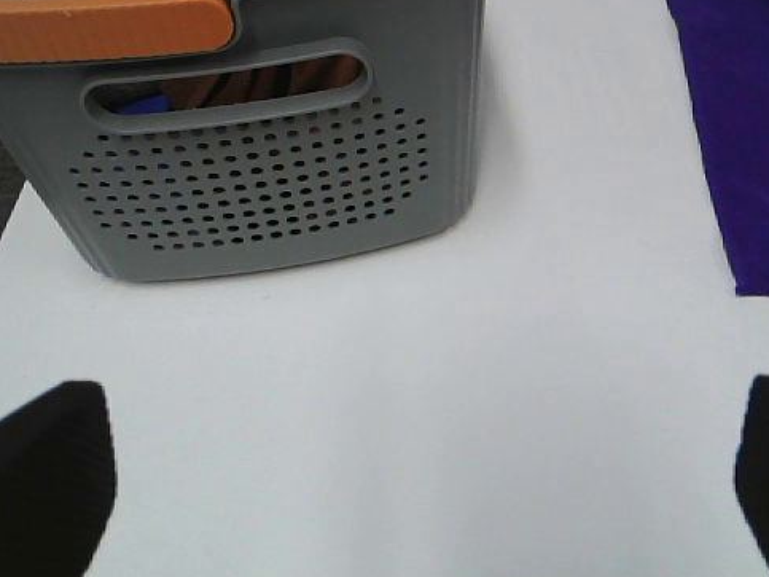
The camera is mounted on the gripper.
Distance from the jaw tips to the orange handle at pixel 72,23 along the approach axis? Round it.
It's 21 centimeters.
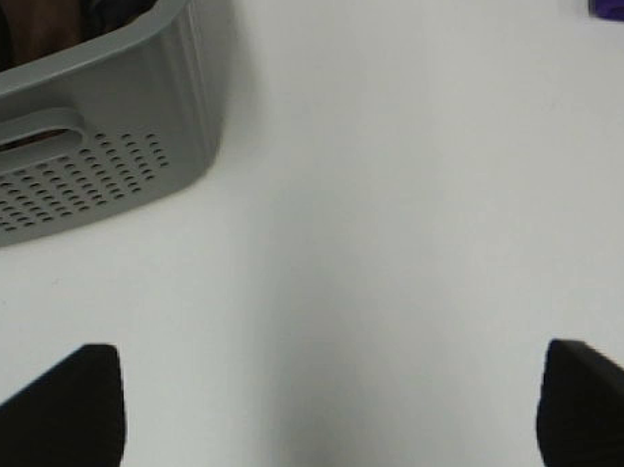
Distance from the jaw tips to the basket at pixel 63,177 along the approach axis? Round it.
It's 24 centimeters.
